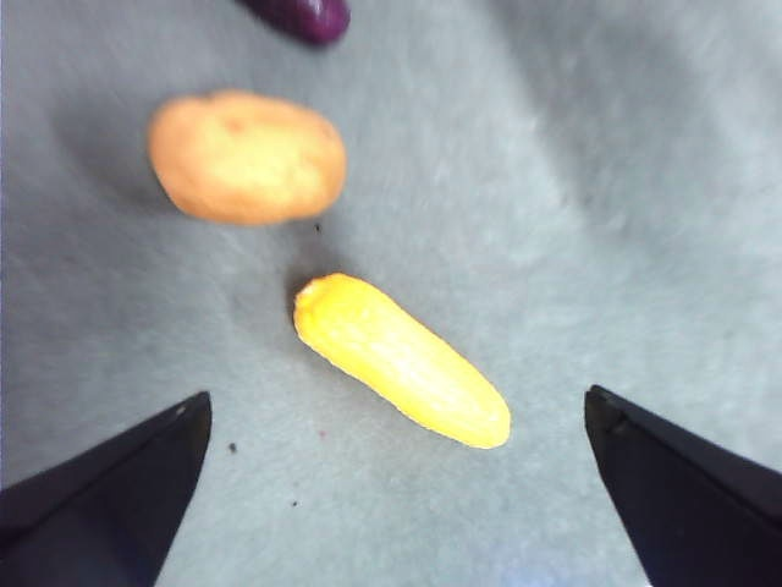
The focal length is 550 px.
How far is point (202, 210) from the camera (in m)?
0.256
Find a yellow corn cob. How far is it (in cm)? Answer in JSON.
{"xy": [346, 318], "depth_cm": 25.5}
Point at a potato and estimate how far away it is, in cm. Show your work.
Position in the image: (240, 158)
Endpoints: (149, 157), (346, 157)
Size in the image = 346 - 149 = 197 px
Physical size ≈ 9.1 cm
Depth = focal length * physical size / size in the image = 550 * 9.1 / 197 = 25.4 cm
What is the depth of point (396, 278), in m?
0.323
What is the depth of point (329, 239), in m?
0.312
